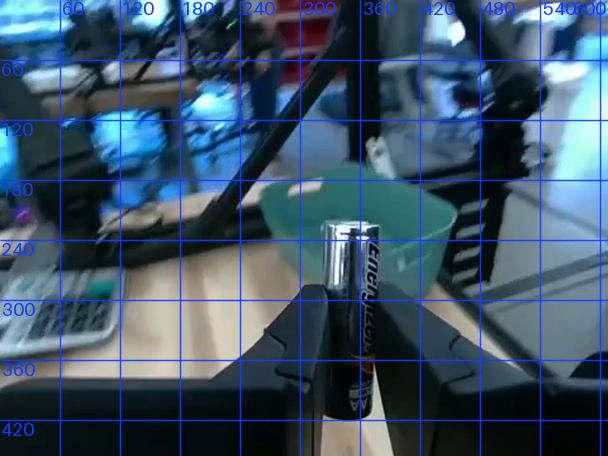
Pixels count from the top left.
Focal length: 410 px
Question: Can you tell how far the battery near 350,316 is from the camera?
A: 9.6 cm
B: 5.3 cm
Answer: A

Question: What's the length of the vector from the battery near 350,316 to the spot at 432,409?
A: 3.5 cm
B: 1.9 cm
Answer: A

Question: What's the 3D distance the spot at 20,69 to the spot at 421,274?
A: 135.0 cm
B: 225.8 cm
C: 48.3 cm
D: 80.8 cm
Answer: C

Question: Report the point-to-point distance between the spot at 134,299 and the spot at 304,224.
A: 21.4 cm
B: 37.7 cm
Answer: A

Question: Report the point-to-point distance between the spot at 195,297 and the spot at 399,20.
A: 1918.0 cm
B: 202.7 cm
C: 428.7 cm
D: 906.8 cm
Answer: B

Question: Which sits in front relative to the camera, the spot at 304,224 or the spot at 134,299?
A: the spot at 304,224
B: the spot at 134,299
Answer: B

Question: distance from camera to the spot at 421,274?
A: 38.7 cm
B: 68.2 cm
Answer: A

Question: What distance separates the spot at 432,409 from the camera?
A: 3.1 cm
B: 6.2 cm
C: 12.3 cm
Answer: B

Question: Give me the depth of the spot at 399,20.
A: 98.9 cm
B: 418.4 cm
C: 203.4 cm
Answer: C

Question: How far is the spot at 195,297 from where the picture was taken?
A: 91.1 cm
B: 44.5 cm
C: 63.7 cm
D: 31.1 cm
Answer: B

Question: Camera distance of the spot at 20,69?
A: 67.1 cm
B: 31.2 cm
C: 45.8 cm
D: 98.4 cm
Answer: C

